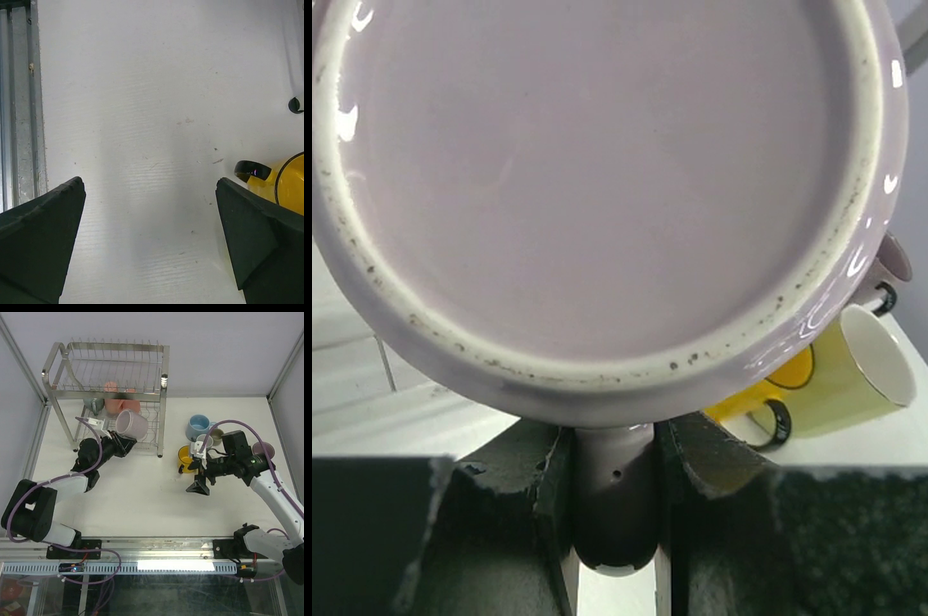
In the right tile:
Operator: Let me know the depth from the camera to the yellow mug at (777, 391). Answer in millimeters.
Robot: Roughly 331 millimeters.
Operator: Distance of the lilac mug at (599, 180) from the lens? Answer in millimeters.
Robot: Roughly 85 millimeters.
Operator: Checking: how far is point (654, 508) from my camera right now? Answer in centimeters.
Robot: Roughly 10.1 centimeters.
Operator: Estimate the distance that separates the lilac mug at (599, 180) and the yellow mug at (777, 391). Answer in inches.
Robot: Roughly 11.0 inches.
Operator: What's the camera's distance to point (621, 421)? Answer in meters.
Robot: Roughly 0.082 meters.
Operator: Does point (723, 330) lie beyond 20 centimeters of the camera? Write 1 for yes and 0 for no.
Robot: 0
